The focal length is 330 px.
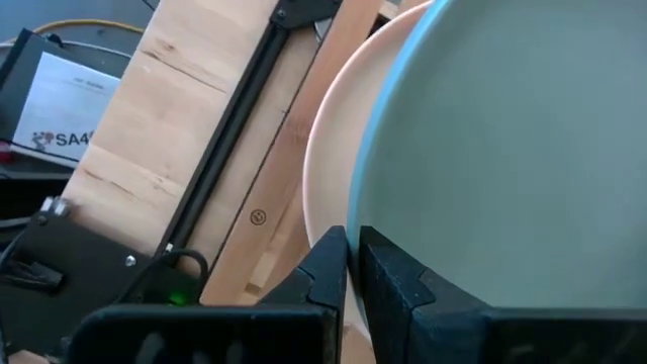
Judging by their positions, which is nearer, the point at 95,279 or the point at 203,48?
the point at 95,279

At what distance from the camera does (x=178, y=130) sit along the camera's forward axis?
34.3 centimetres

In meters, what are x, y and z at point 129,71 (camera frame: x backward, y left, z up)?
(-0.341, 0.206, 0.120)

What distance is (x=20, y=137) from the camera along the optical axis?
3.212 ft

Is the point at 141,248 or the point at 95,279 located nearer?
the point at 95,279

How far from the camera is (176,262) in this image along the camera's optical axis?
1.084 ft

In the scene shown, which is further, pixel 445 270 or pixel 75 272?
pixel 75 272

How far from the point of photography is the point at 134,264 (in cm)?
31.6

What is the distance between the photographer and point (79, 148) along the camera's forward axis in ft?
3.258

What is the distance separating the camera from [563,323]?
3.6 centimetres

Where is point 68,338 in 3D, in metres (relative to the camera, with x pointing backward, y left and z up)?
(-0.309, 0.246, -0.146)

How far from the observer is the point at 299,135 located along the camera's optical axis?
18.2 centimetres

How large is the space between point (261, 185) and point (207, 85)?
0.705 ft

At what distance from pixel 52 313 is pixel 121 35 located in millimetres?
1232

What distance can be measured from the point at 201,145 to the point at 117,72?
43.38 inches

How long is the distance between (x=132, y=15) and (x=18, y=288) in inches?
48.99

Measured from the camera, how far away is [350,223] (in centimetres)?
10.2
